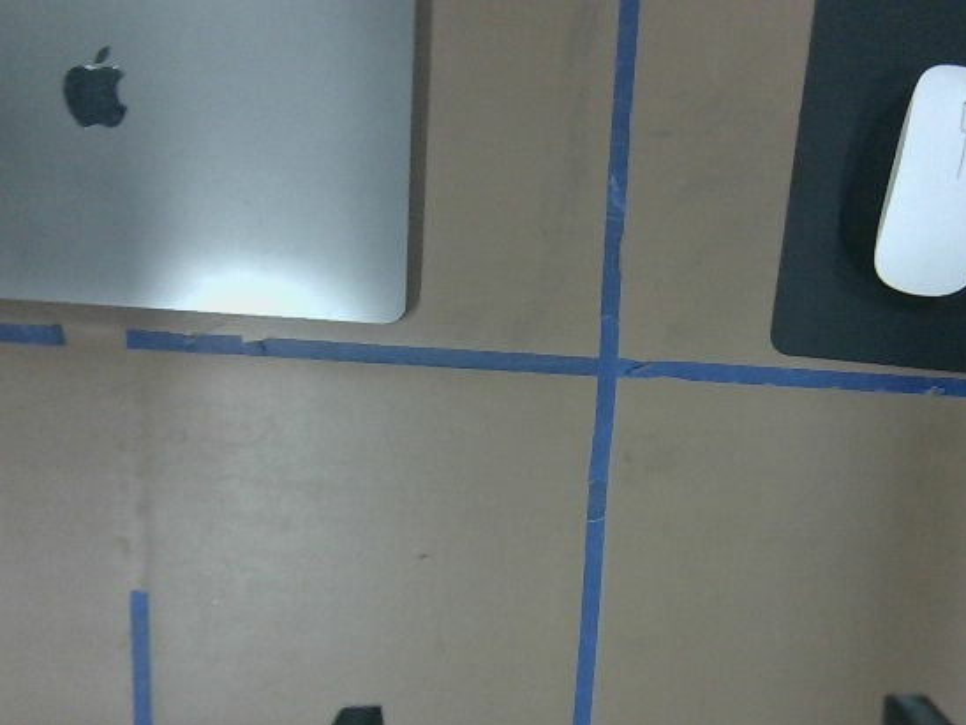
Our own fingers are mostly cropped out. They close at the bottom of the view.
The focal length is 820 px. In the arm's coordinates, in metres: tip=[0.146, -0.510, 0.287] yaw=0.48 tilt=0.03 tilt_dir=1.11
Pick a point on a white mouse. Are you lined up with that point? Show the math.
White mouse: at (947, 179)
Going straight down, the gripper lands at: (578, 481)
Error right in the image ≈ 0.182 m
Error up in the image ≈ 0.150 m
Image right, in the arm's axes = (cos(yaw), sin(yaw)) = (cos(0.48), sin(0.48)) = (0.887, 0.462)
Image up, in the arm's axes = (-sin(yaw), cos(yaw)) = (-0.462, 0.887)
Move = error right × image right + error up × image up = 0.182 × (0.887, 0.462) + 0.150 × (-0.462, 0.887) = (0.092, 0.217) m
New position = tip + move = (0.146, -0.510) + (0.092, 0.217) = (0.238, -0.293) m
Distance to move = √(0.092² + 0.217²) = 0.236 m
Lined up (within 0.02 m)? 0.236 ≥ 0.02, so no
